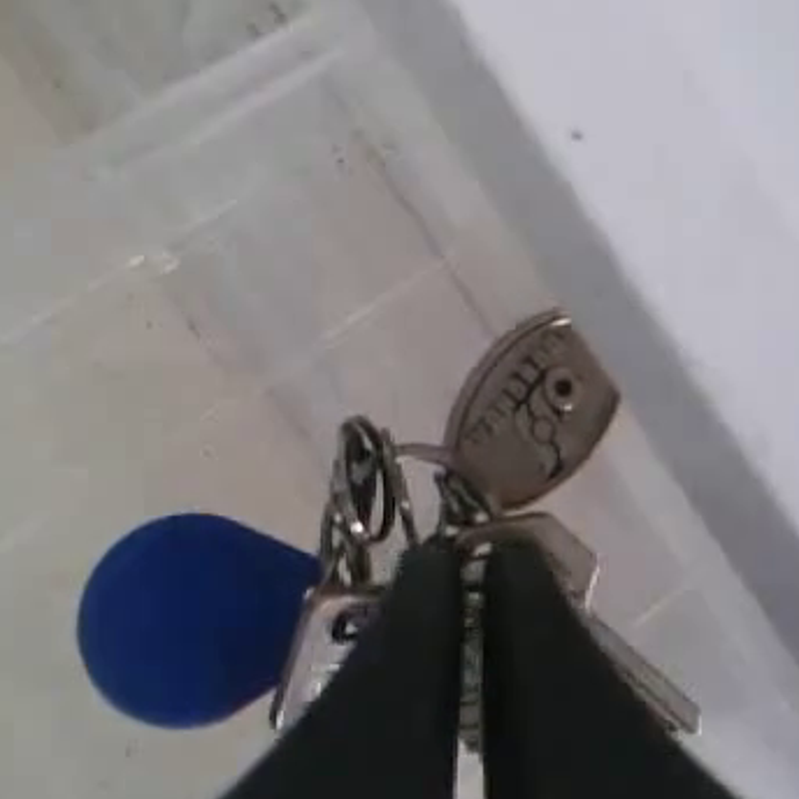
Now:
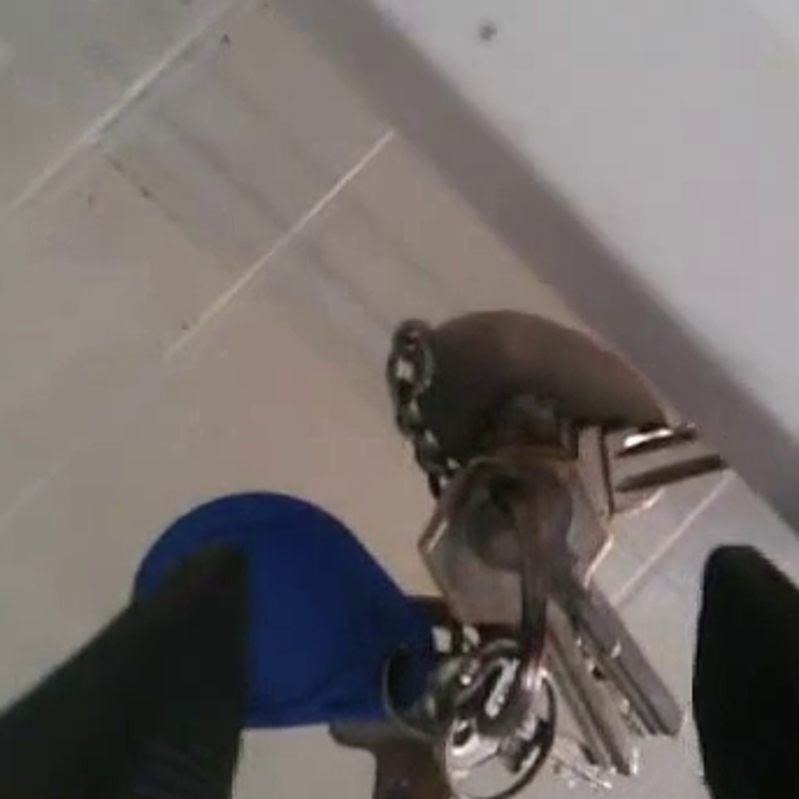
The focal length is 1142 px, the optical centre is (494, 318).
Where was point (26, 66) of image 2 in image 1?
[106, 188]
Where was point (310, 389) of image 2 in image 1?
[284, 514]
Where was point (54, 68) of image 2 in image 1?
[128, 195]
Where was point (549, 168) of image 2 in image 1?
[588, 199]
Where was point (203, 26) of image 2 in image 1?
[261, 186]
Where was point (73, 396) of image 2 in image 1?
[71, 478]
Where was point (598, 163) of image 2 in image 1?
[619, 204]
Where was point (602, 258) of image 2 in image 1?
[611, 269]
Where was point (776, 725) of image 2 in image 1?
on the gripper
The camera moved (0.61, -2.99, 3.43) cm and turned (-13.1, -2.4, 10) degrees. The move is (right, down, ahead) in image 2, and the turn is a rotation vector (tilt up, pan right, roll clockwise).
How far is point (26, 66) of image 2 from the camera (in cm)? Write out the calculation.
In image 1: (106, 188)
Lens distortion: small
With the camera's turn undone = (106, 188) rotated by (13.1, 2.4, -10) degrees = (101, -14)
Parallax in y = -14 - 66 = -80 px
Pixels from centre = -14 - 318 = -332 px
Depth = (focal length * move down - pixels from centre * move ahead) / parallax = (1142 * (-2.99) - (-332) * 3.43) / (-80) = (-3414.58 - (-1138.76)) / (-80) = -2275.82 / (-80) = 28.4 cm
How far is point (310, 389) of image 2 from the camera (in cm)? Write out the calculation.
In image 1: (284, 514)
Lens distortion: small
With the camera's turn undone = (284, 514) rotated by (13.1, 2.4, -10) degrees = (350, 280)
Parallax in y = 280 - 389 = -109 px
Pixels from centre = 280 - 318 = -38 px
Depth = (focal length * move down - pixels from centre * move ahead) / parallax = (1142 * (-2.99) - (-38) * 3.43) / (-109) = (-3414.58 - (-130.34)) / (-109) = -3284.24 / (-109) = 30.1 cm
